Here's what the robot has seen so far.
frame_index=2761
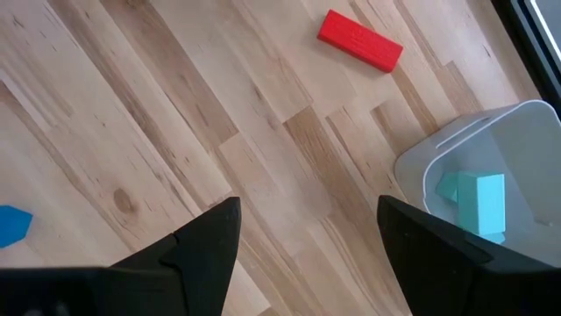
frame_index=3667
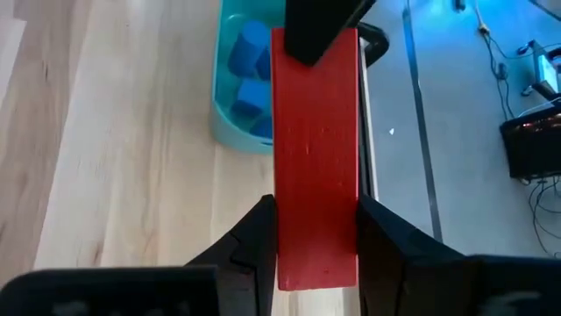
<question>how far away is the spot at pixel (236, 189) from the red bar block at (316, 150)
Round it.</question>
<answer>9 inches</answer>
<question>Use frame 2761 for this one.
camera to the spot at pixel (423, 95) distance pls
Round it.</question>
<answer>13 inches</answer>
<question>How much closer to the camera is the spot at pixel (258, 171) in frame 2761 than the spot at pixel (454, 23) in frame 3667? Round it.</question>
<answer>85 inches</answer>
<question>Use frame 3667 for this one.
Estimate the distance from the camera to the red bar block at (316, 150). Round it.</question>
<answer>4 inches</answer>
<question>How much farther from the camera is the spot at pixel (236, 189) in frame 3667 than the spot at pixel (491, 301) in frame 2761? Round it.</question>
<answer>10 inches</answer>
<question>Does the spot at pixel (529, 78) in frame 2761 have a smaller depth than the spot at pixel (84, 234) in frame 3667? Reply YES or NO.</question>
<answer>NO</answer>
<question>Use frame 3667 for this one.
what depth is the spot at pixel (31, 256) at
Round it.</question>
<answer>9 inches</answer>
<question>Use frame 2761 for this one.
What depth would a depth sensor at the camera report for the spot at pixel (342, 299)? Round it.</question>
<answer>14 inches</answer>
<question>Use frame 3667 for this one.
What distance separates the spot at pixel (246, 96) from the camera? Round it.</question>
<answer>12 inches</answer>
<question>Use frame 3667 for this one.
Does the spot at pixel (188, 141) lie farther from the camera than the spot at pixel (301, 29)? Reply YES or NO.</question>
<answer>YES</answer>
